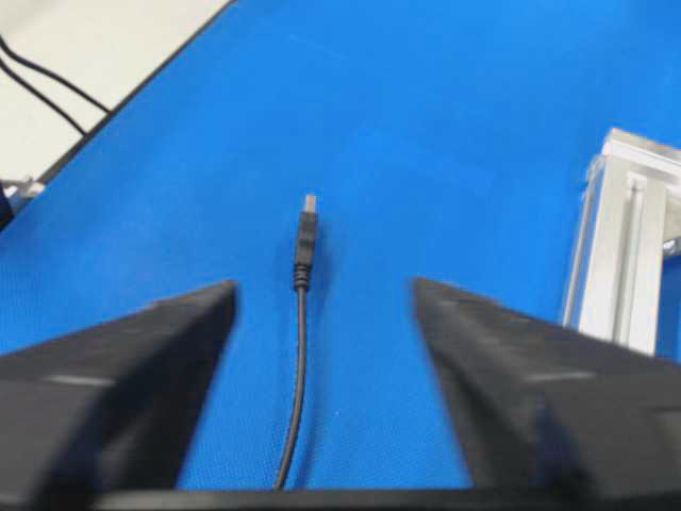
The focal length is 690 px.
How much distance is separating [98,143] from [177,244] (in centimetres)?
7.1

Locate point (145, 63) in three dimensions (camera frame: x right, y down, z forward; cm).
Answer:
(-10.1, -10.7, 36.7)

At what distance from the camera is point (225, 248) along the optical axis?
11.44 inches

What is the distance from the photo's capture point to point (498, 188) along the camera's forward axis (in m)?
0.324

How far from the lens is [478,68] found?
0.371 metres

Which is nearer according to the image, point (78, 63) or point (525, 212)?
point (525, 212)

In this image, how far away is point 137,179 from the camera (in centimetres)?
30.9

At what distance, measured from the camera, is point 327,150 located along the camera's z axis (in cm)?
32.9

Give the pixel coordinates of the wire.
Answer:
(299, 351)

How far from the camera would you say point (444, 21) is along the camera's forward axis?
390mm

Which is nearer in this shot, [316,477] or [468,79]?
[316,477]

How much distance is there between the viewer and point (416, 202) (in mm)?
315

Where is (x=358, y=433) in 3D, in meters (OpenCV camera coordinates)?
(0.008, 0.060, 0.246)

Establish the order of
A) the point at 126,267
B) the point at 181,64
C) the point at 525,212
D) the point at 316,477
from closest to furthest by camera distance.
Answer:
the point at 316,477 < the point at 126,267 < the point at 525,212 < the point at 181,64

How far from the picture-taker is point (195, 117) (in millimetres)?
335

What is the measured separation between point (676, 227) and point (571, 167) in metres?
0.060

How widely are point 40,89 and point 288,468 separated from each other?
0.233 metres

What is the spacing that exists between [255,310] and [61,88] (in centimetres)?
16.8
